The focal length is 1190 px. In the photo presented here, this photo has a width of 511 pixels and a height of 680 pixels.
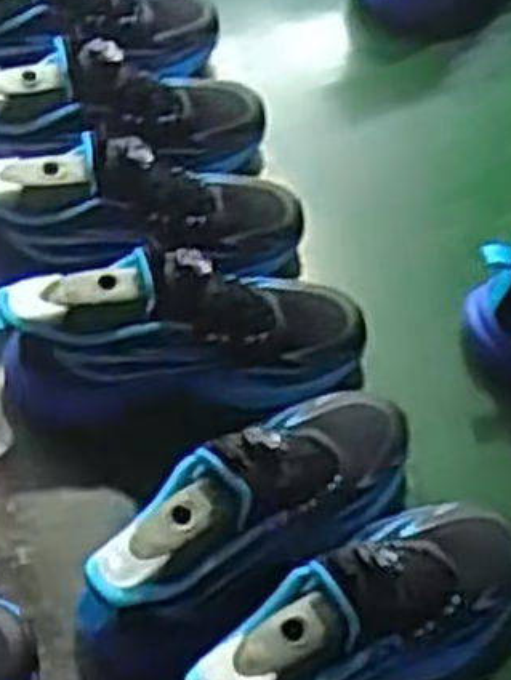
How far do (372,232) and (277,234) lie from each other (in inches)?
3.63

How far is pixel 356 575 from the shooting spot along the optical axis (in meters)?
0.66

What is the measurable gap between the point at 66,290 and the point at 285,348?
0.16m

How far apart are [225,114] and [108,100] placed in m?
0.10

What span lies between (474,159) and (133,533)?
457mm

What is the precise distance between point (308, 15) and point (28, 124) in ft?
1.10

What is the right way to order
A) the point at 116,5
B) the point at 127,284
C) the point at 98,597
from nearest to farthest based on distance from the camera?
the point at 98,597, the point at 127,284, the point at 116,5

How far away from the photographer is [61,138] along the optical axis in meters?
0.84

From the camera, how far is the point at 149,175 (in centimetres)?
81.9

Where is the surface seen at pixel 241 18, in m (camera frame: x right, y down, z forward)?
(-0.012, -0.292, 1.056)

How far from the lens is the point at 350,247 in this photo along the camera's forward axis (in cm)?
92.2

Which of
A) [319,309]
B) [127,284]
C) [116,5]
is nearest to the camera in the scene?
[127,284]

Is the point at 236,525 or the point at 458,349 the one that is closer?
the point at 236,525

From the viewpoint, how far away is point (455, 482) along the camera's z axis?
84.4 cm

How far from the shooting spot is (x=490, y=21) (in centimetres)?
104.3

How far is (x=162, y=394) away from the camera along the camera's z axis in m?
0.82

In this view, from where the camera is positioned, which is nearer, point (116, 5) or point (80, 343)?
point (80, 343)

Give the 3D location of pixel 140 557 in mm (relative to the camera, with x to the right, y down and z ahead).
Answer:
(-64, 119, 667)

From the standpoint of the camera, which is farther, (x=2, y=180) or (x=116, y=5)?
(x=116, y=5)

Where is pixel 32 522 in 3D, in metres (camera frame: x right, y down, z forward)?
(-0.146, 0.119, 0.786)

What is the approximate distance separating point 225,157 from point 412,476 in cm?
28.2

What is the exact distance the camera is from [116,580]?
2.170 ft

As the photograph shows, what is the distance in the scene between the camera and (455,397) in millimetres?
893
